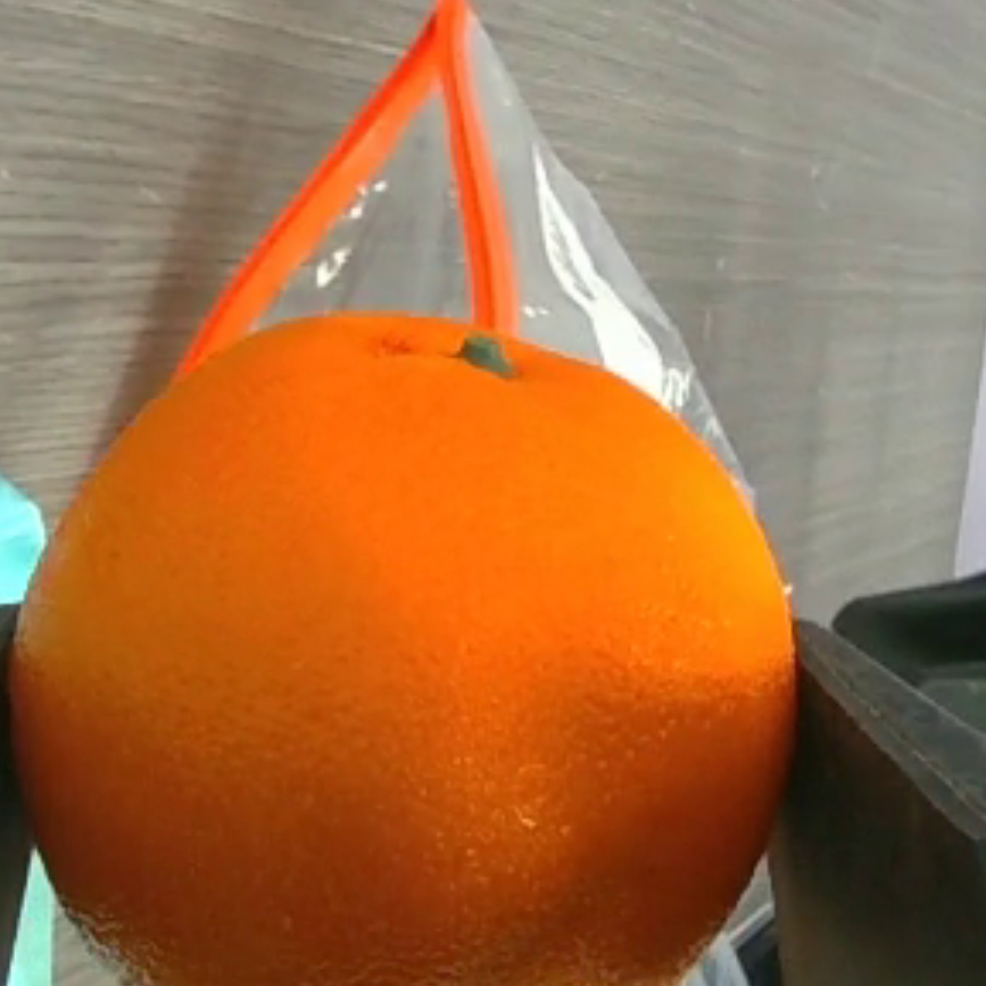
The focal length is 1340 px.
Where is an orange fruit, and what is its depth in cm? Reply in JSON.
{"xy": [404, 670], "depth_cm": 10.4}
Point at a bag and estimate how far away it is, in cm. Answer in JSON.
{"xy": [513, 261], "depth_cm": 27.4}
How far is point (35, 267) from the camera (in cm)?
25.0
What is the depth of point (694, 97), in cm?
44.6
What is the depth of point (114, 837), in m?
0.11
